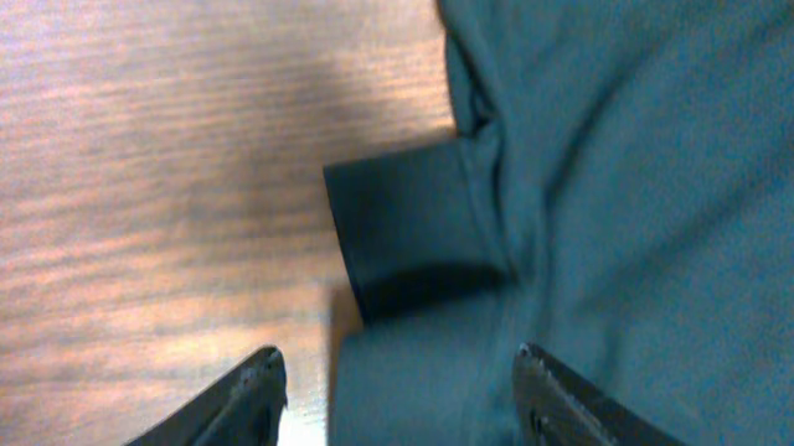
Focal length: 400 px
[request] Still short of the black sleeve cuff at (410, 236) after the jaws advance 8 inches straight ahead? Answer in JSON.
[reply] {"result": false}
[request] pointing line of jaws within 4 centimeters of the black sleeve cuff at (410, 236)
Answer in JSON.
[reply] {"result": true}
